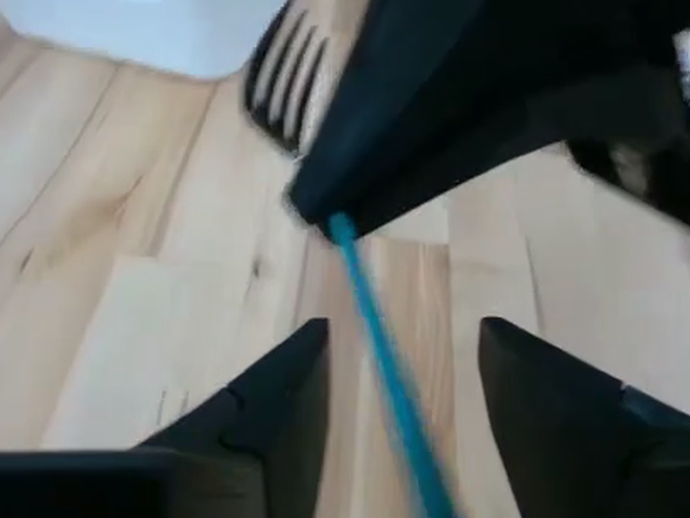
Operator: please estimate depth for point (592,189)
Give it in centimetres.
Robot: 33.6 centimetres.
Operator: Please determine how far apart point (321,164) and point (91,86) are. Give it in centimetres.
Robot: 31.6 centimetres.
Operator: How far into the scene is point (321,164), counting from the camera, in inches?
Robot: 4.5 inches.
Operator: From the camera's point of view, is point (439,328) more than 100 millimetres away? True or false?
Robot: True.
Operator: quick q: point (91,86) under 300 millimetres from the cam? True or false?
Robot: False.
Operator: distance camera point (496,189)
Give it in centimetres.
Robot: 33.0 centimetres.
